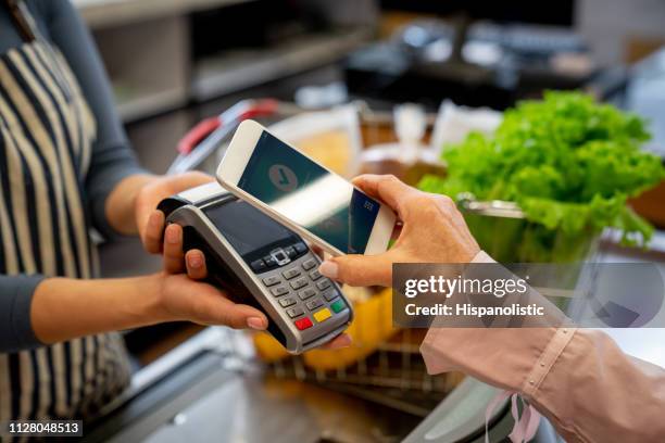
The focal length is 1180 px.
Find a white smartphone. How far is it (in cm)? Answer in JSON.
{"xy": [304, 194], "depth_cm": 83.7}
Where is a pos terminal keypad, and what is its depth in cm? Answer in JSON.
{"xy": [300, 286], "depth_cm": 84.7}
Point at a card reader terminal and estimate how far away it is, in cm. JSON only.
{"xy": [261, 265], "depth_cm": 83.9}
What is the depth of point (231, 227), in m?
0.850
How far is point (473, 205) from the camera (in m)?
0.982
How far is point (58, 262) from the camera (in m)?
1.101
